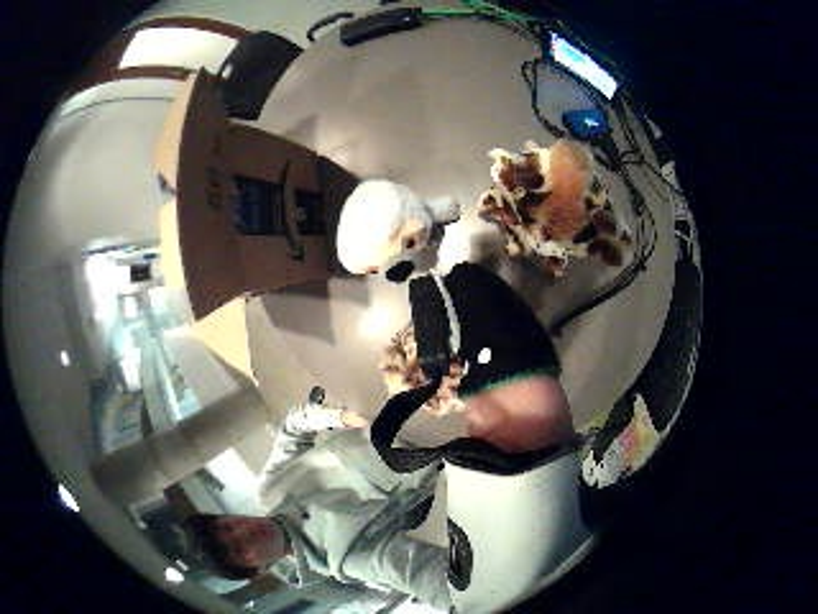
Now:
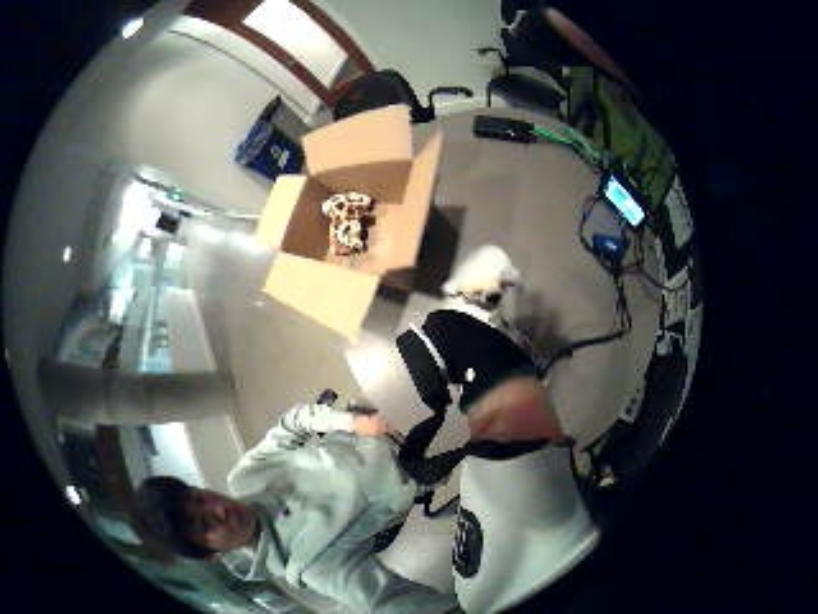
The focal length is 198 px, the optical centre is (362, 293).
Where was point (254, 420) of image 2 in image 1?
hidden
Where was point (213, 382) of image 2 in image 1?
[239, 400]
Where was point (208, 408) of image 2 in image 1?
[245, 425]
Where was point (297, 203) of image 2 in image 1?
[179, 224]
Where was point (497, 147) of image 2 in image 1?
[380, 46]
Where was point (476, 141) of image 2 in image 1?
[353, 51]
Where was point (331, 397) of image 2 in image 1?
[320, 394]
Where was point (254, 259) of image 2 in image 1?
hidden
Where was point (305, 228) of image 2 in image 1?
[205, 245]
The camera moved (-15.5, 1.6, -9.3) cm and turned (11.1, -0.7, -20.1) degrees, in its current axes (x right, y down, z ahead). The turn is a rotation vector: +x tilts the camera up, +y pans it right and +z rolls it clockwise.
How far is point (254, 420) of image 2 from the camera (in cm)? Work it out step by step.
In image 1: hidden, so can't triangulate
Estimated depth ≈ 190.7 cm
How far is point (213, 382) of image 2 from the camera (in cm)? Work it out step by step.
In image 1: (239, 400)
Lens distortion: too large to triangulate
Estimated depth ≈ 203.0 cm
